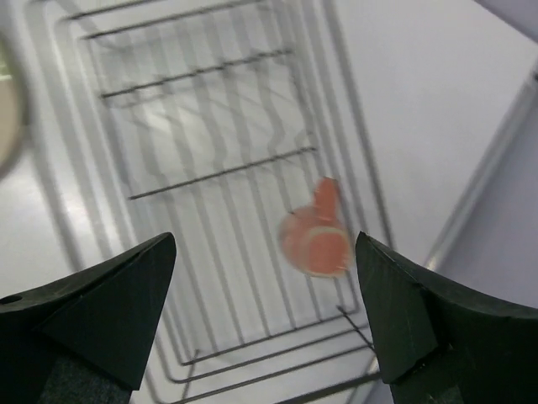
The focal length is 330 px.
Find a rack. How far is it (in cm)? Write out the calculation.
Location: (210, 109)
Endpoints: (91, 213), (364, 135)
Size in the image = sqrt((364 - 91)**2 + (213 - 135)**2) = 284 px
Actual size ~ 32.2 cm
Distance from the camera = focal length * actual size / size in the image = 330 * 32.2 / 284 = 37.4 cm
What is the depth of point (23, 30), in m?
0.35
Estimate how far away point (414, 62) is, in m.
0.39
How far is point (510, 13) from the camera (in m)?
0.39
